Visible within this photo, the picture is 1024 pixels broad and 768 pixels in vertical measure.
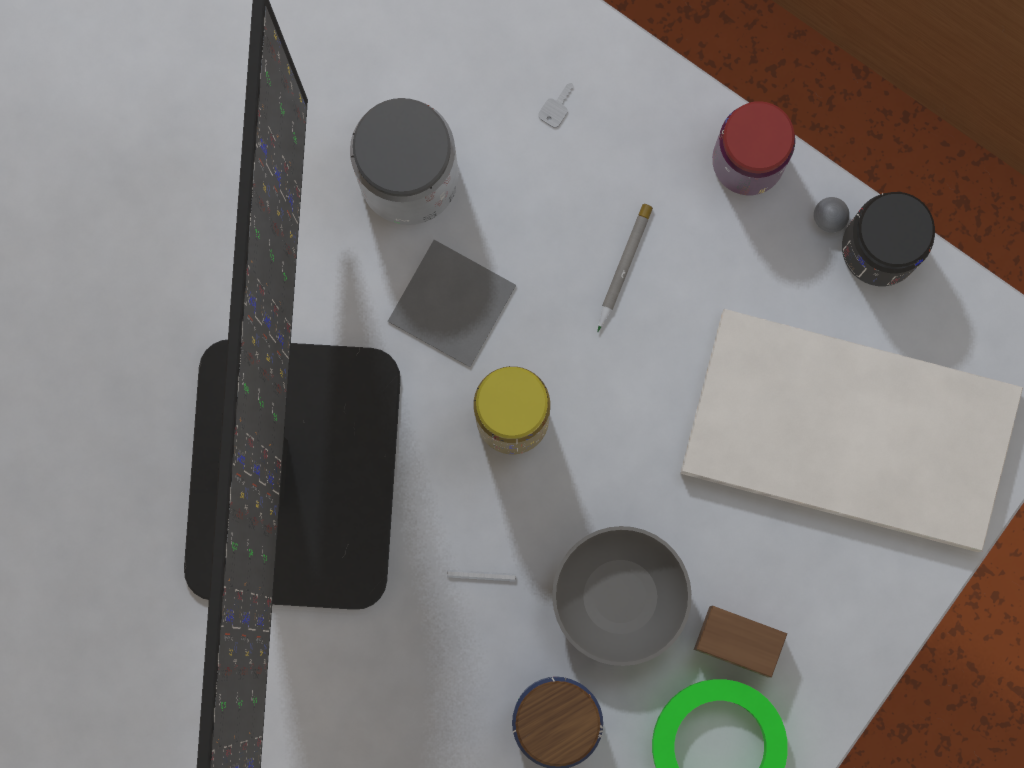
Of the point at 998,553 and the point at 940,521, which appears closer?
the point at 940,521

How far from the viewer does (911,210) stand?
7.259 ft

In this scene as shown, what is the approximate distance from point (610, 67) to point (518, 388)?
33.5 centimetres

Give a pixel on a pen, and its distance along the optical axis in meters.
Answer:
(625, 262), 2.305 meters

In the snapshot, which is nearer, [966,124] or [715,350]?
[715,350]

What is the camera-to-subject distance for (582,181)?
2322mm

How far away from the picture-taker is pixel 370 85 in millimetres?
2331

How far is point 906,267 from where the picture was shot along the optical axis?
222.5 cm

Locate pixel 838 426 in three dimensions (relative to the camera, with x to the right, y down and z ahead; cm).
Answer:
(27.2, 3.5, 227.5)

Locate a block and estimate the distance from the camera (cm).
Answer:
(740, 641), 224.0 cm

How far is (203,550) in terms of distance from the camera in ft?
7.49

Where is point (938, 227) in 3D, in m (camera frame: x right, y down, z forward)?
(0.478, -0.175, 3.065)

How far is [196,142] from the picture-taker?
232.7cm

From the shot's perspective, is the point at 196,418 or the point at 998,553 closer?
the point at 196,418

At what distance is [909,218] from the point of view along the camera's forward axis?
2.21 metres

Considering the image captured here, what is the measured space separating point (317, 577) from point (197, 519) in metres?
0.11

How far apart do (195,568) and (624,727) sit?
0.38m

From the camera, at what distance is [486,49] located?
2.33m

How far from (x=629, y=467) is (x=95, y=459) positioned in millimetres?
449
